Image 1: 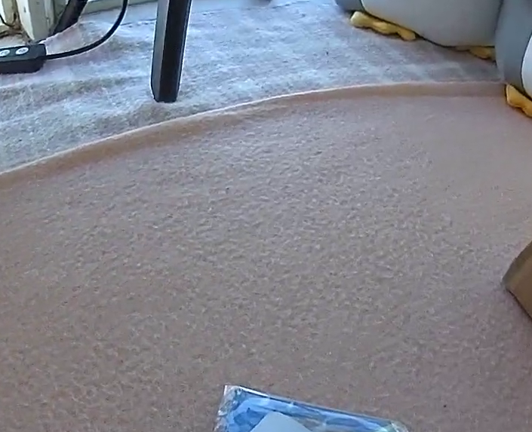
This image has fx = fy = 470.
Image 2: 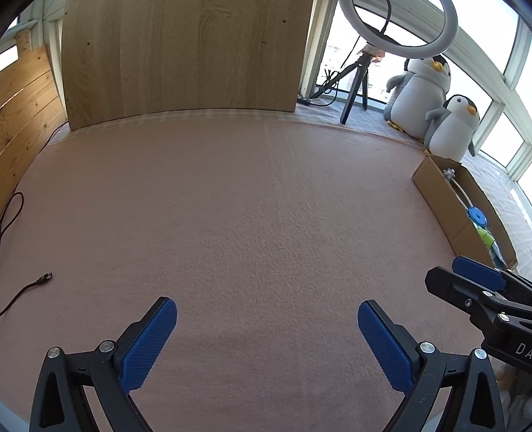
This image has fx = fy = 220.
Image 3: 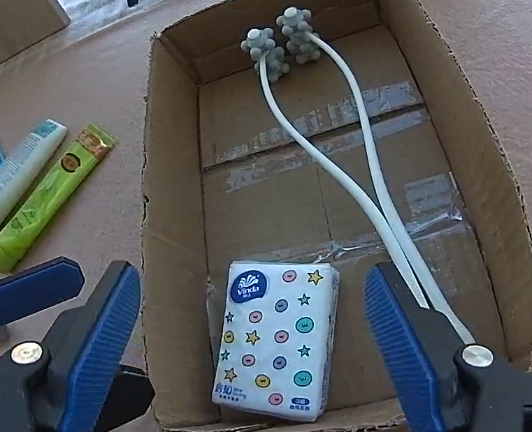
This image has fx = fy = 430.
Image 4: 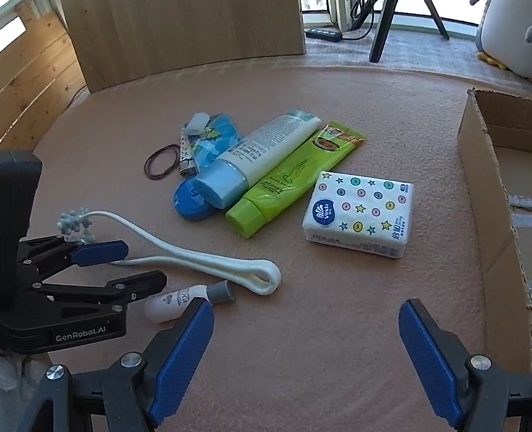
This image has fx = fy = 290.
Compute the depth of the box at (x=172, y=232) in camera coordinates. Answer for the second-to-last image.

about 238 mm

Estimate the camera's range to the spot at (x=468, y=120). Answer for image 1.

about 283 mm

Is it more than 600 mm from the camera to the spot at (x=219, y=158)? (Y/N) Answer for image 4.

N

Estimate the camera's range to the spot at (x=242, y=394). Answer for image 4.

about 172 mm

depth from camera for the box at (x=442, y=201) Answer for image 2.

about 290 mm

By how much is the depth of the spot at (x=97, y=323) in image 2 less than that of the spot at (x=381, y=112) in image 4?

140 mm

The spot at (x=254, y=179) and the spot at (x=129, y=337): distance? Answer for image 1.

about 93 mm

